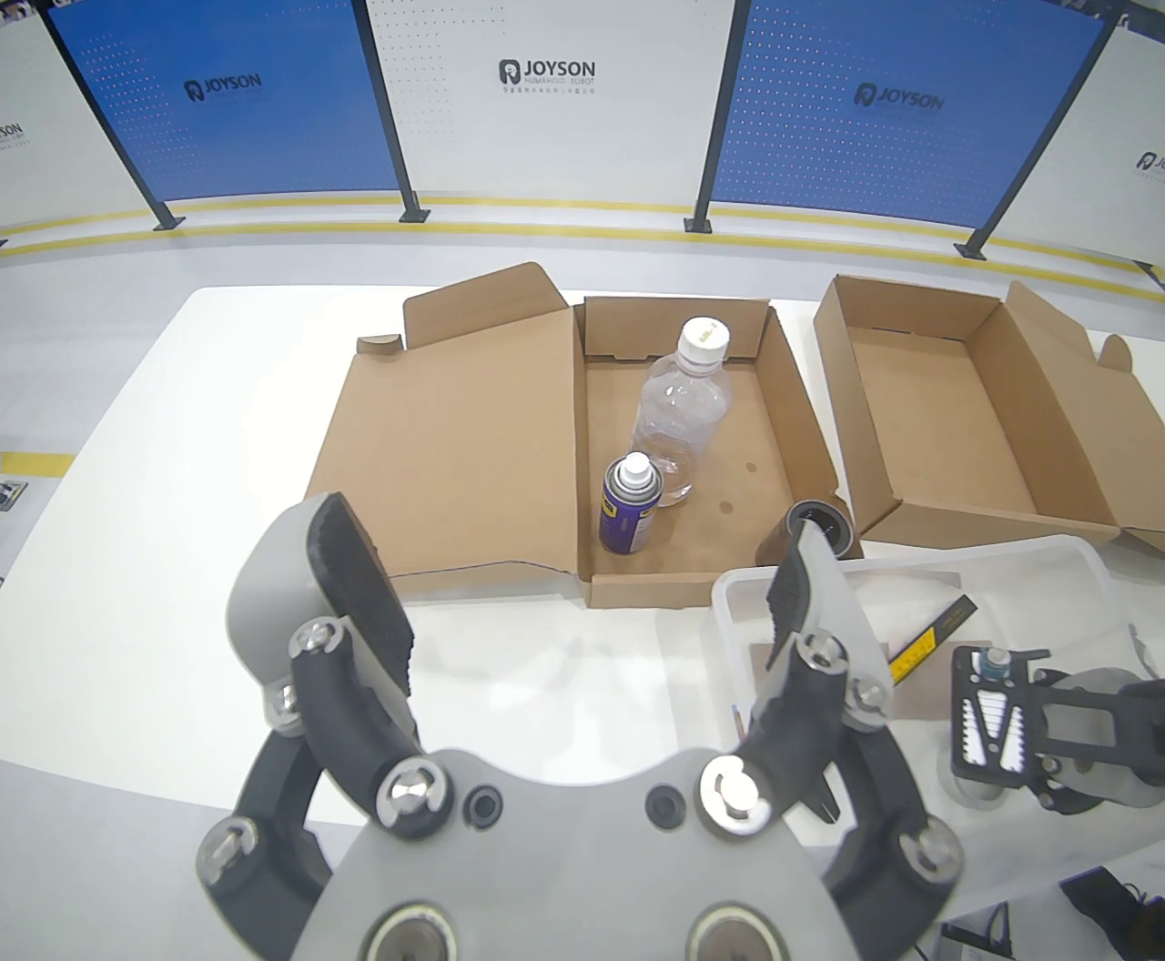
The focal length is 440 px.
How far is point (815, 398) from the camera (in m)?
0.491
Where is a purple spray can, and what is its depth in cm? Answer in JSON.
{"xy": [627, 504], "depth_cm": 31.9}
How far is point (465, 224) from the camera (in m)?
2.198
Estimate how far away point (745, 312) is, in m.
0.474
